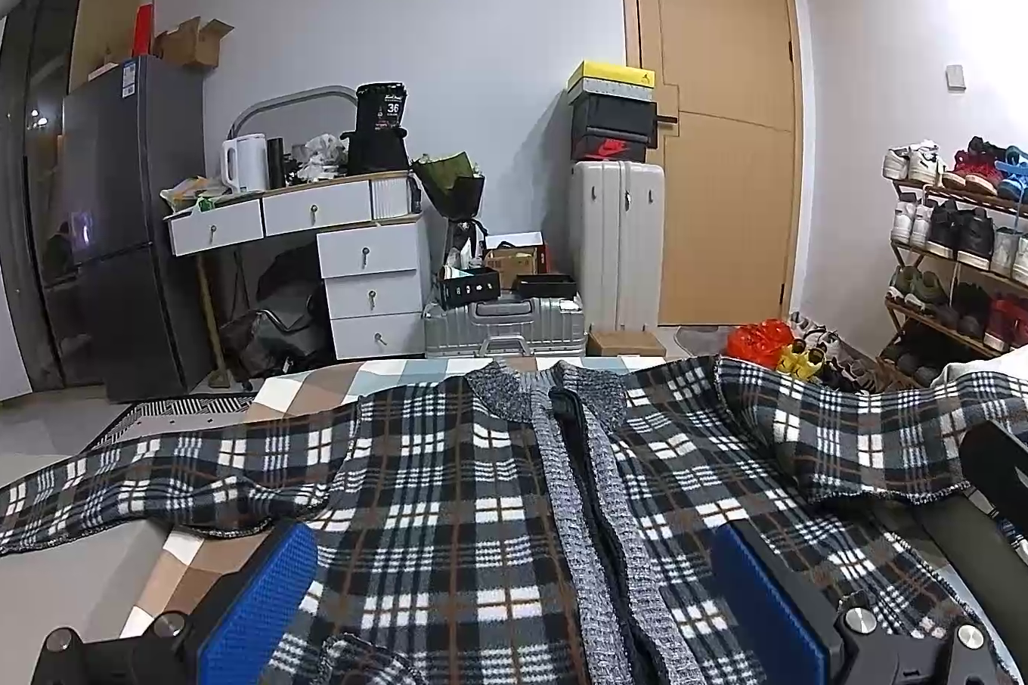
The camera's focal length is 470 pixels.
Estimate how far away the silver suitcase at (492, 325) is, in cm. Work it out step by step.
True span ~ 41.9 cm
Edges: (425, 326), (584, 325)
Span in pixels = sqrt((584 - 425)**2 + (326 - 325)**2) = 159 px
Depth = focal length * true span / span in pixels = 470 * 41.9 / 159 = 123.9 cm
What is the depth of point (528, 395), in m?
0.49
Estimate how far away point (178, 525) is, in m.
0.29
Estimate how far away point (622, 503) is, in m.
0.34
